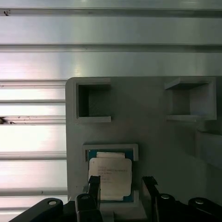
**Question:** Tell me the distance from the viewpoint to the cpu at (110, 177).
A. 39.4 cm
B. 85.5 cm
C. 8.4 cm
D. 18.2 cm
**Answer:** D

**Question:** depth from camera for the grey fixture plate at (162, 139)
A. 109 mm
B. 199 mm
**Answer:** B

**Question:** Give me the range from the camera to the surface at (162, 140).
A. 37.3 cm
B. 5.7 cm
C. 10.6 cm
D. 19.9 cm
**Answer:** D

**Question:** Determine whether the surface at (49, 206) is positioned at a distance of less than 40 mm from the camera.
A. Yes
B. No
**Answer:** B

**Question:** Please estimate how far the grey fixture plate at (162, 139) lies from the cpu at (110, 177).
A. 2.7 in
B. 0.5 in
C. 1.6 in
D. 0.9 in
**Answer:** A

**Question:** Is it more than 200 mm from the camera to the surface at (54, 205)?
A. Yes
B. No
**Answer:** B

